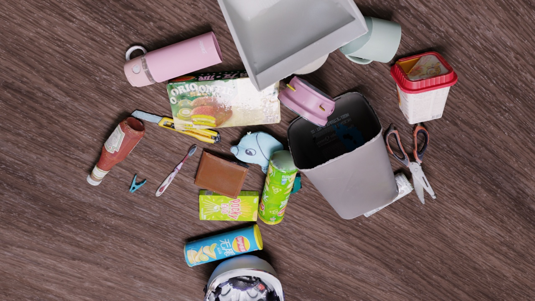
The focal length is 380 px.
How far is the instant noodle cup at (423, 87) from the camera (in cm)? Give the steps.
Edges: (418, 54), (434, 119)
Physical size across the view ~ 14.9 cm
Size in the image = sqrt((434 - 418)**2 + (119 - 54)**2) = 67 px
Distance from the camera = focal length * physical size / size in the image = 380 * 14.9 / 67 = 84.5 cm
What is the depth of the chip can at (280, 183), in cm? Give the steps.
Edges: (287, 150), (270, 224)
Physical size across the view ~ 18.8 cm
Size in the image = sqrt((287 - 270)**2 + (224 - 150)**2) = 76 px
Distance from the camera = focal length * physical size / size in the image = 380 * 18.8 / 76 = 94.0 cm
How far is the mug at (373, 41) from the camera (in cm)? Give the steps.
Edges: (339, 48), (398, 48)
Physical size across the view ~ 12.3 cm
Size in the image = 398 - 339 = 59 px
Distance from the camera = focal length * physical size / size in the image = 380 * 12.3 / 59 = 79.2 cm
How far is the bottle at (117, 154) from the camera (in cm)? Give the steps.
Edges: (138, 119), (88, 183)
Physical size across the view ~ 19.1 cm
Size in the image = sqrt((138 - 88)**2 + (183 - 119)**2) = 81 px
Distance from the camera = focal length * physical size / size in the image = 380 * 19.1 / 81 = 89.6 cm
